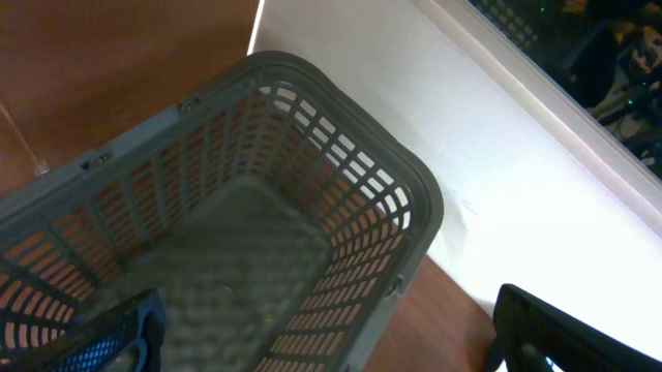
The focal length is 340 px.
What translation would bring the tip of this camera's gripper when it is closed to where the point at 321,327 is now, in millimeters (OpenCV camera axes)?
(-12, 130, 294)

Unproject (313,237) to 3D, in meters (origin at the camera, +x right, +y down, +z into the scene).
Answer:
(-0.034, 0.091, 0.607)

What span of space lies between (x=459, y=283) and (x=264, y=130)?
53.4cm

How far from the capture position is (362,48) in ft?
1.76

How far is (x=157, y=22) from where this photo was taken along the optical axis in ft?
1.50

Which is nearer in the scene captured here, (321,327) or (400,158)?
(321,327)

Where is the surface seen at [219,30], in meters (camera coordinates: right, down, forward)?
(-0.191, -0.265, 0.564)

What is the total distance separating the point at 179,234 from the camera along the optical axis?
515 mm

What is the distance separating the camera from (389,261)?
1.245ft

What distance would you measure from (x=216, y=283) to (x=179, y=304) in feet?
0.19

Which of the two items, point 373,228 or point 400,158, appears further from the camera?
point 373,228

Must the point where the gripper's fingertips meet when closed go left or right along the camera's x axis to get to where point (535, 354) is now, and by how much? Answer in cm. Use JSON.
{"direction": "right", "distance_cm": 4.8}

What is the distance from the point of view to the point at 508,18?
2084mm

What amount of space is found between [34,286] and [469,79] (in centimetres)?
55.3

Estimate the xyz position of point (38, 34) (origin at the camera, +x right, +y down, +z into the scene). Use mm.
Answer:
(-311, -161, 353)

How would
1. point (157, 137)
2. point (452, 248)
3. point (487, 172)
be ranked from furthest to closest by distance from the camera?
point (452, 248) > point (487, 172) > point (157, 137)

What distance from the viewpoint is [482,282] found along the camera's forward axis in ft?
2.27

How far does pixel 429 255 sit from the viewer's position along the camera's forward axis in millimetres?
735

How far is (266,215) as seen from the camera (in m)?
0.59

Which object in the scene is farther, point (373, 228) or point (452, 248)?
point (452, 248)

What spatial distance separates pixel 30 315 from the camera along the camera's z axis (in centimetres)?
32.5

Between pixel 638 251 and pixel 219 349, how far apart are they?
606 mm

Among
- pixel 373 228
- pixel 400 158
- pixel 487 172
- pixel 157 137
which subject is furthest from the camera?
pixel 487 172

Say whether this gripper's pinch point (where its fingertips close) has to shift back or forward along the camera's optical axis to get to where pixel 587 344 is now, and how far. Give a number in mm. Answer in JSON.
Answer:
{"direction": "back", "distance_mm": 29}

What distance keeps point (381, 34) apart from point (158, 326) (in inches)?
20.03

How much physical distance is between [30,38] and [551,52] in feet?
8.30

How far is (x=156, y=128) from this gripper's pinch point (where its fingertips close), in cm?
29.6
